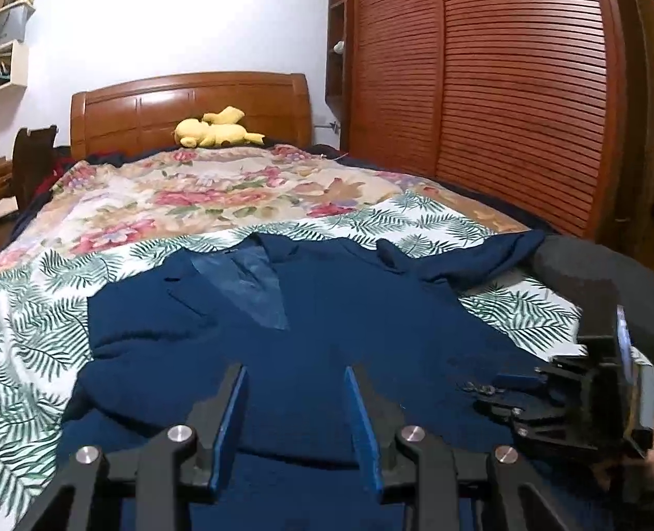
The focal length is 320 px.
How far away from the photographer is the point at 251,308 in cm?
38.9

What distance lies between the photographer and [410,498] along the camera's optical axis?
0.197ft

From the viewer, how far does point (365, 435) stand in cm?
7.8

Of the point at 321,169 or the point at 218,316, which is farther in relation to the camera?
the point at 321,169

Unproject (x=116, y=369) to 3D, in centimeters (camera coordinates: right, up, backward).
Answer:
(-19.1, -9.2, -23.3)

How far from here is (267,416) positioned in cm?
23.0

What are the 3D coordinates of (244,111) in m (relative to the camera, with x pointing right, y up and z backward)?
(-0.466, 0.922, -1.685)

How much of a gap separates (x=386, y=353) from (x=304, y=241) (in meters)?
0.286

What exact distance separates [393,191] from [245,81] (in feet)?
4.542

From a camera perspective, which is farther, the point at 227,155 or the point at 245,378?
the point at 227,155

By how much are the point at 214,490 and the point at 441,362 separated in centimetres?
29.0

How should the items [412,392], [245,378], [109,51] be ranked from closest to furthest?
[245,378] → [412,392] → [109,51]

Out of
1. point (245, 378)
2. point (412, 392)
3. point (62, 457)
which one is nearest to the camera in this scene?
point (245, 378)

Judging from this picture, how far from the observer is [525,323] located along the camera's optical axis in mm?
393

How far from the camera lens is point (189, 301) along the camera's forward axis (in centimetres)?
38.8

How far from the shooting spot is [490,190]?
0.957 m

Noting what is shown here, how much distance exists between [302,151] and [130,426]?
65.74 inches

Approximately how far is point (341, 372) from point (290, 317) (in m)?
0.111

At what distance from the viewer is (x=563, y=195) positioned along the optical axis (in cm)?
71.1

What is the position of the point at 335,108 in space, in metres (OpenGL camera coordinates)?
(0.075, 1.058, -1.968)

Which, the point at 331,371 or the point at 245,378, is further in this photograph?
the point at 331,371

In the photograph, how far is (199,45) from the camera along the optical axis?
148.0cm

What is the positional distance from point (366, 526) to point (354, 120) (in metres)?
1.804
